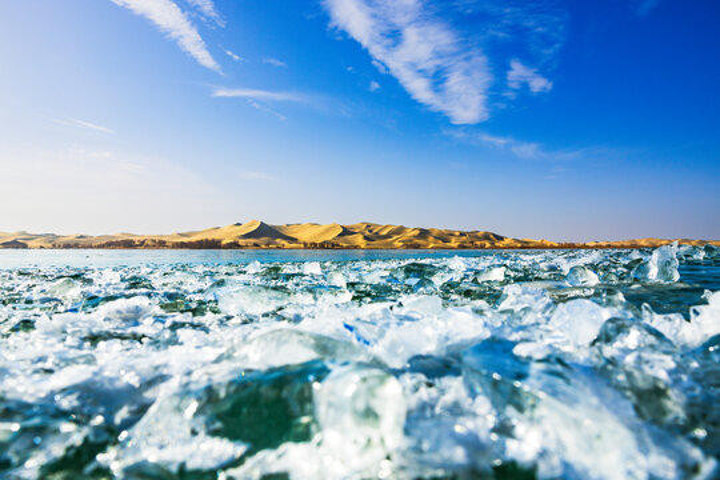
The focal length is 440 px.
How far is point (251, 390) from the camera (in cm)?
45.4
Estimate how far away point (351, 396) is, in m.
0.401
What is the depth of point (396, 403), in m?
0.399
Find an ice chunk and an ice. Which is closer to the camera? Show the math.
Ice chunk: pixel (294, 350), depth: about 50.4 cm
Ice: pixel (579, 320), depth: about 60.0 cm
Compare the depths: 50.4 < 60.0
Closer: ice chunk
